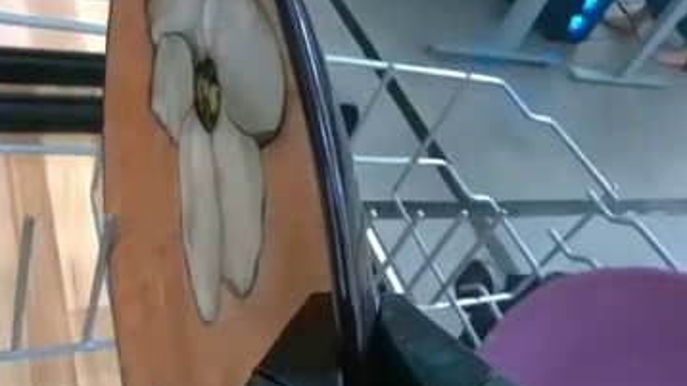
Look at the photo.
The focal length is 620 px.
Prompt: Please tell me the depth of the point at (233, 194) as seen from the camera. Tell me briefly.
Response: In camera coordinates, the point at (233, 194) has a depth of 0.13 meters.

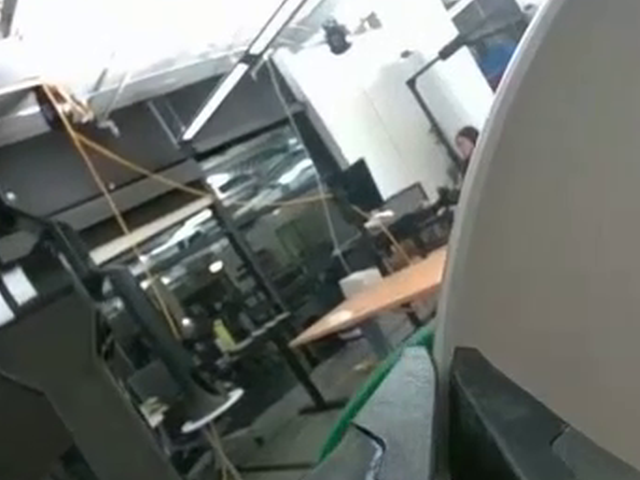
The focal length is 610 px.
Prompt: Please tell me the depth of the point at (140, 264) as seen from the camera. Tell me briefly.
Response: In camera coordinates, the point at (140, 264) has a depth of 4.10 meters.

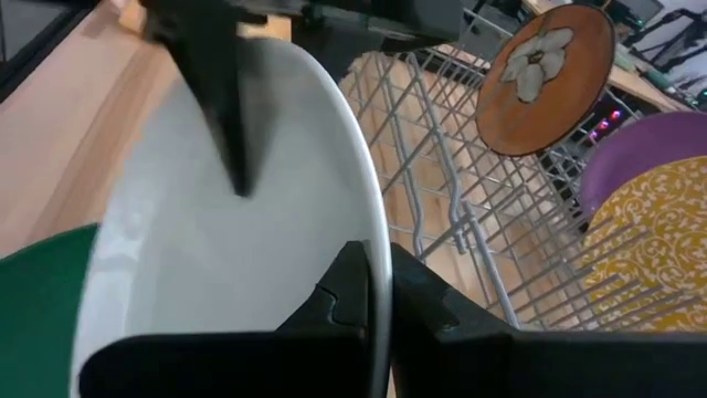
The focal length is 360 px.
Prompt: Please tell me the depth of the point at (274, 117) as seen from the camera. Tell me briefly.
Response: In camera coordinates, the point at (274, 117) has a depth of 0.14 meters.

